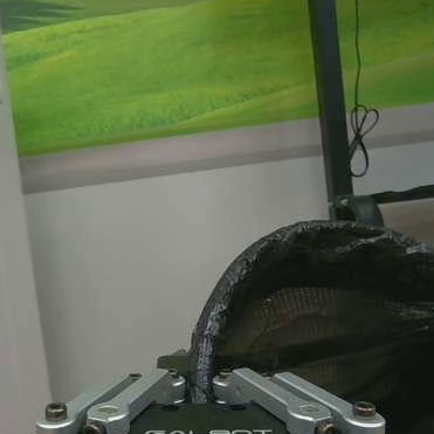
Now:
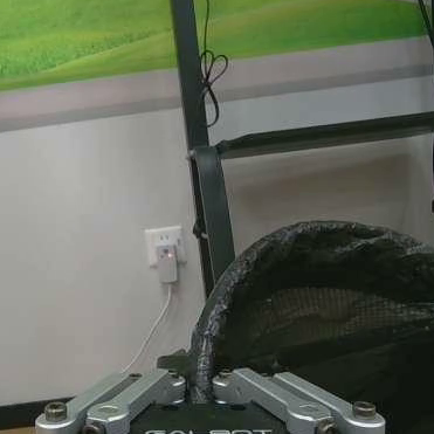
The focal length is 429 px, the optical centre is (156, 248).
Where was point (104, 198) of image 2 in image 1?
[233, 242]
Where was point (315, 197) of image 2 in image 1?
out of view
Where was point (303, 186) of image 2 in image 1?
[428, 232]
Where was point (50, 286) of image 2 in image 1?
[177, 327]
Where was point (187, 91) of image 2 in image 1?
[331, 143]
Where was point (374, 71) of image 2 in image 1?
out of view
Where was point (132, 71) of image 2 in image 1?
[264, 123]
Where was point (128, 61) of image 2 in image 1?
[259, 113]
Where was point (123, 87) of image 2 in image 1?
[254, 137]
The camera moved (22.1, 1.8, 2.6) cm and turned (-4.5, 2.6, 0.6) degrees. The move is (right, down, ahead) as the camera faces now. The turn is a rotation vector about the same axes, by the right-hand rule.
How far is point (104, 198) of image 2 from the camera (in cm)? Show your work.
In image 1: (233, 242)
Lens distortion: small
With the camera's turn undone = (233, 242) rotated by (4.5, -2.6, -0.6) degrees = (213, 208)
Disparity in x = 213 - 104 = 109 px
Pixels from centre = 213 - 156 = 57 px
Depth = (focal length * move right - pixels from centre * move ahead) / disparity = (429 * 22.1 - 57 * 2.6) / 109 = (9480.9 - 148.2) / 109 = 9332.7 / 109 = 85.6 cm
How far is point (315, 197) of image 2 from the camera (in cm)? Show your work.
In image 1: out of view, so can't triangulate
Estimated depth ~ 85.8 cm
